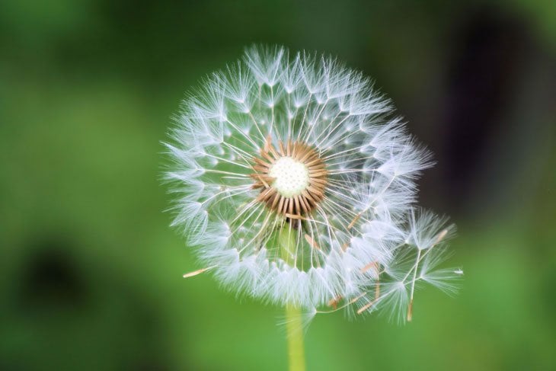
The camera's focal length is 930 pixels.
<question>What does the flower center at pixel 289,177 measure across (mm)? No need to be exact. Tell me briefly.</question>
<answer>Something like 13 mm.</answer>
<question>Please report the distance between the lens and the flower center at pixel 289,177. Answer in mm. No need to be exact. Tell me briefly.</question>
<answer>Approximately 147 mm.</answer>
